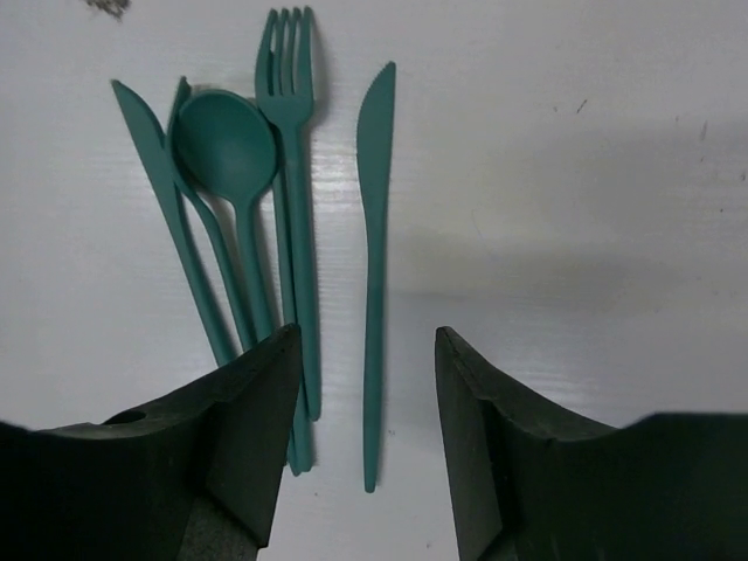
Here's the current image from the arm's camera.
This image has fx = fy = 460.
If this image loads line by line from the top down, which of the slim teal-green plastic utensil near [378, 108] or the thin teal plastic spoon near [206, 215] appears on screen first?
Answer:
The slim teal-green plastic utensil.
If the thin teal plastic spoon near [206, 215] tows the slim teal-green plastic utensil near [378, 108] behind it, which way is the pair heading in the image, right or left?
Answer:
Left.
Should the gripper head right in the camera's view if it wants to get sideways closer to the thin teal plastic spoon near [206, 215]?
Answer:
No.
